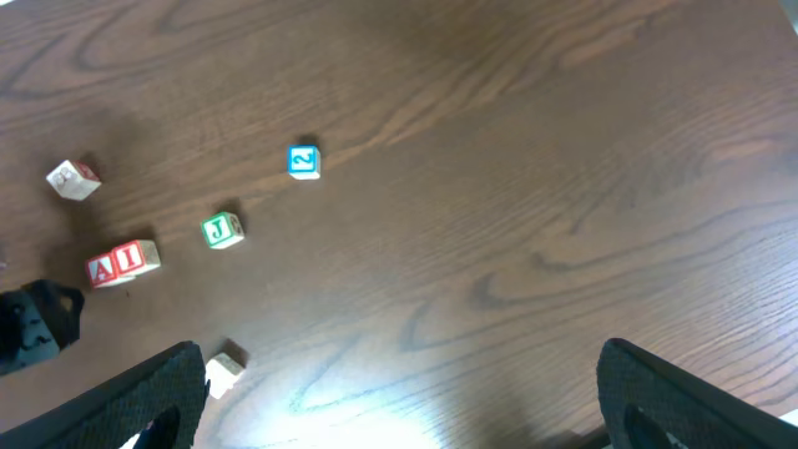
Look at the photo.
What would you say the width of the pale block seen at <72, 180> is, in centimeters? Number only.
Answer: 3.9
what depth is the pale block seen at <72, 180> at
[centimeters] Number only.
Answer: 43.2
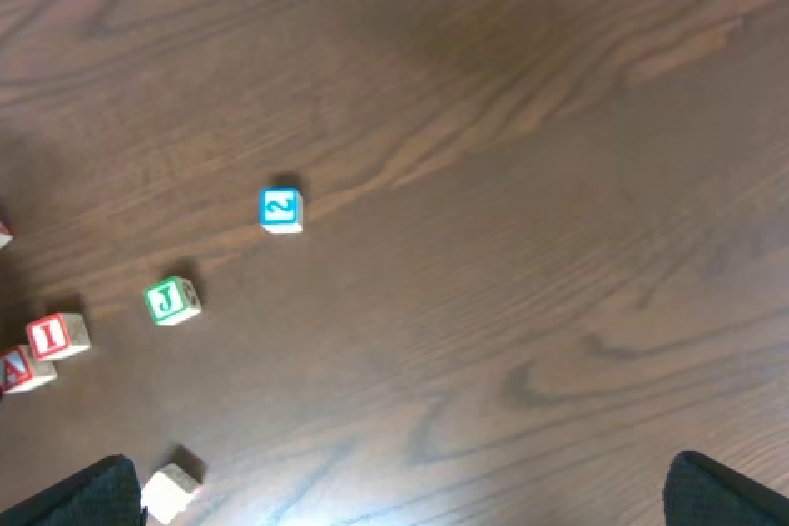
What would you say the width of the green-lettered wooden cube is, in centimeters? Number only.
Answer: 3.7
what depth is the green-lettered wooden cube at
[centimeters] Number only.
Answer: 42.8
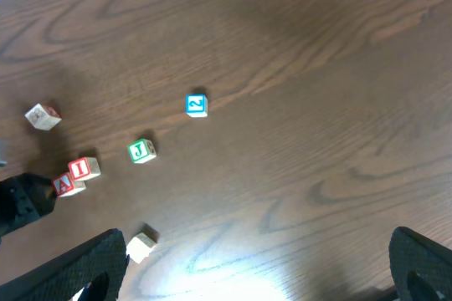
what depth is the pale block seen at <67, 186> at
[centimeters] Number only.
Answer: 42.7
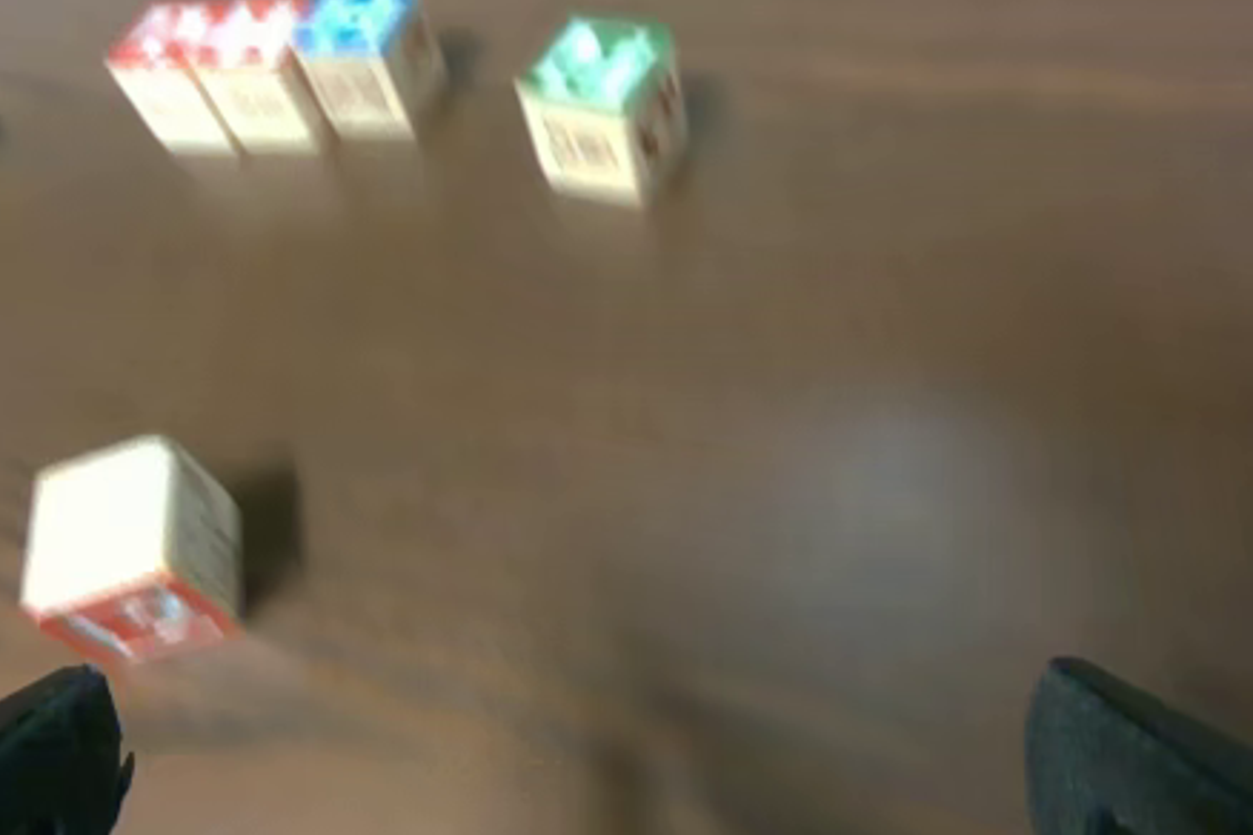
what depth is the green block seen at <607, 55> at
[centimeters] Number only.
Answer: 22.6
